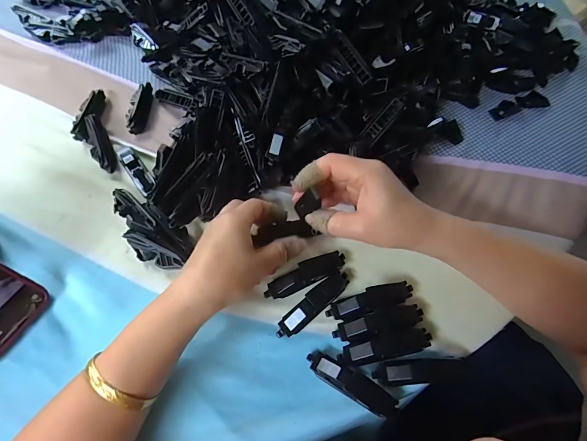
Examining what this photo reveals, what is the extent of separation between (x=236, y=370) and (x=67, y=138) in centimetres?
33.5

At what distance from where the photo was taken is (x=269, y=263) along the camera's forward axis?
28.1 cm

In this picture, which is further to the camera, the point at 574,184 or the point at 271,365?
the point at 574,184

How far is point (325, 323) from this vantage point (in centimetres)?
30.6

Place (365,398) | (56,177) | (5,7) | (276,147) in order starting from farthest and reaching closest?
(5,7) > (56,177) > (276,147) > (365,398)

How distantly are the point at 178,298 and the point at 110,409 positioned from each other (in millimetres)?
81

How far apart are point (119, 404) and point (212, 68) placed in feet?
1.07

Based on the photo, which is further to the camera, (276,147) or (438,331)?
(276,147)

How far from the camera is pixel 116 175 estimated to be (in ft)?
1.29

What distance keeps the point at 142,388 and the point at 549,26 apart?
73.2 centimetres

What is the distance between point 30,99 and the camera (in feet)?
1.47

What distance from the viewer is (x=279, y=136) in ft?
1.12

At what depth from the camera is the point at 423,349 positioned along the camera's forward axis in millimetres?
293

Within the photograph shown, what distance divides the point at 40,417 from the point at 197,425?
0.10m

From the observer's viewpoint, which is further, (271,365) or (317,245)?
(317,245)

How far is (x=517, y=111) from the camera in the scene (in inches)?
17.00

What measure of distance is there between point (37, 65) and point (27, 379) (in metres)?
0.41

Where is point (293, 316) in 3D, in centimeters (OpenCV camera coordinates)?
(0.1, 8.3, 29.5)

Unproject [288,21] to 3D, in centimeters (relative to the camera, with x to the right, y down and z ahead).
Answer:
(-0.5, -21.9, 37.6)

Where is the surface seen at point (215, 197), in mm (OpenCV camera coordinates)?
(-75, -22, 335)

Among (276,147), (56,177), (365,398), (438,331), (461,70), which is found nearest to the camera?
(365,398)

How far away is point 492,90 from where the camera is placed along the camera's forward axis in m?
0.45

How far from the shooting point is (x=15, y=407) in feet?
0.93
